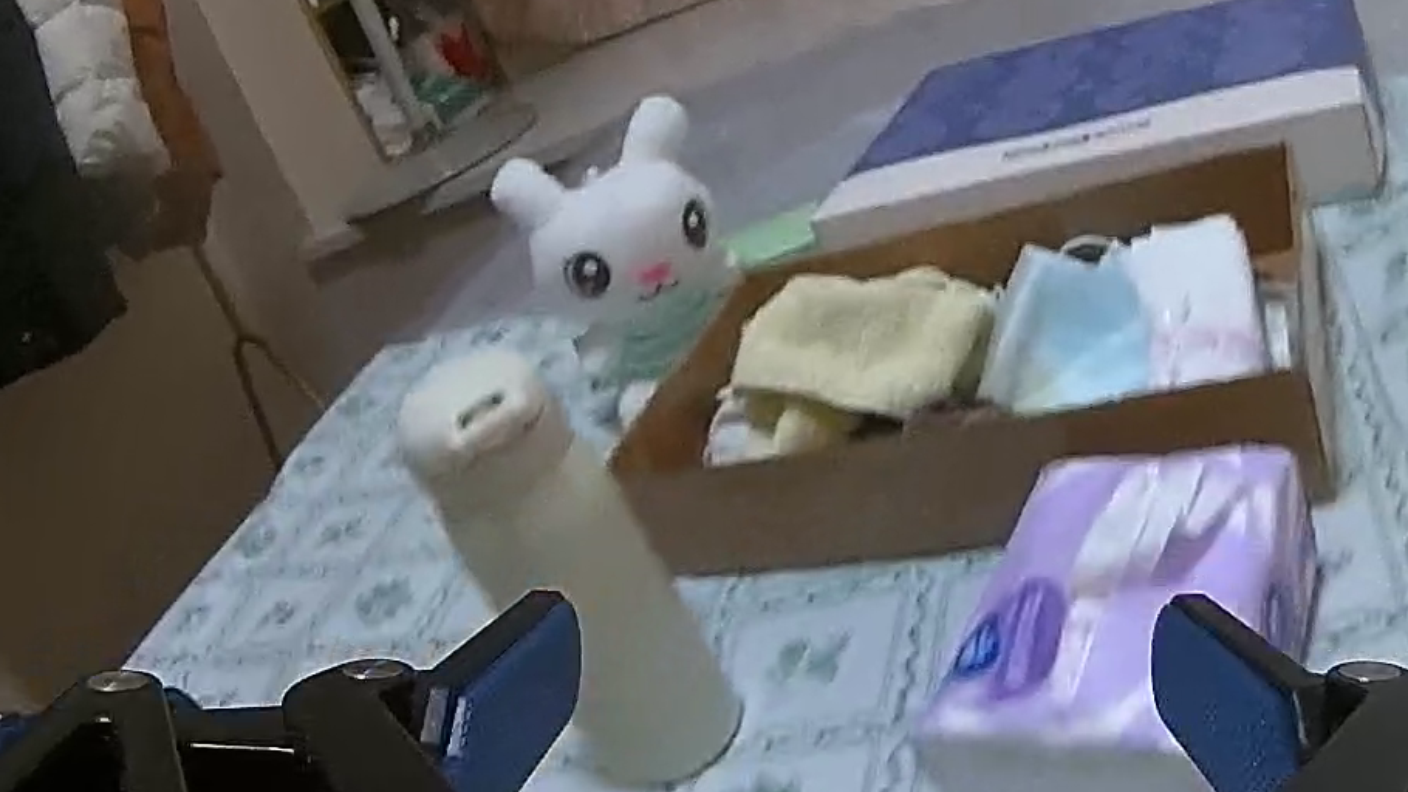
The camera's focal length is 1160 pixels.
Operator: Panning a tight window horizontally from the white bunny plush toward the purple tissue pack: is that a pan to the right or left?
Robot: right
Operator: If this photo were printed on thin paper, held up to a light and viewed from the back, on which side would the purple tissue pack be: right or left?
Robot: left
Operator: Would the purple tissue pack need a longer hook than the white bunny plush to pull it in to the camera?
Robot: no
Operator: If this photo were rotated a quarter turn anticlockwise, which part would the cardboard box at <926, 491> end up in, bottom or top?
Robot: top
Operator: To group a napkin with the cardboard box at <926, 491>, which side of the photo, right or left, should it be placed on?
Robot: right
